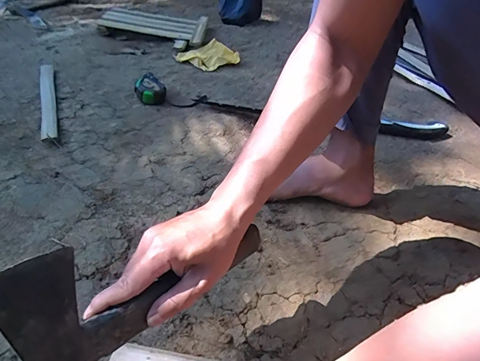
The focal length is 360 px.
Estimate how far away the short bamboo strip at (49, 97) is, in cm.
81.3
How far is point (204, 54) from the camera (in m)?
1.058
